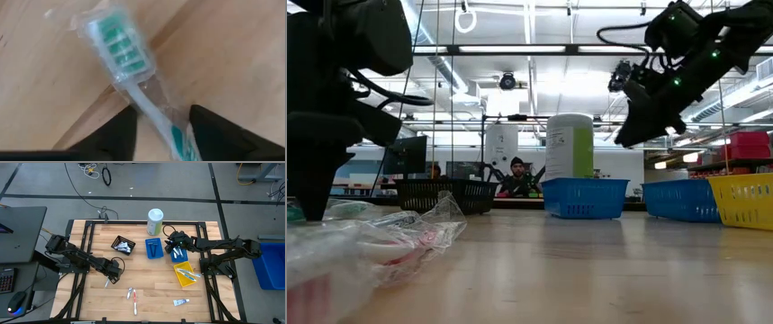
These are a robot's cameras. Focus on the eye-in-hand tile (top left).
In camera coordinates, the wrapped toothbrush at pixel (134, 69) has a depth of 3.7in.
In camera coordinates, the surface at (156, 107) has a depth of 3.9in.
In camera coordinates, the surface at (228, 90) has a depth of 4.0in.
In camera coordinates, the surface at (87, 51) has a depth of 3.9in.
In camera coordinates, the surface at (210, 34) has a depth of 3.7in.
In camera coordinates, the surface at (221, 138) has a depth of 2.8in.
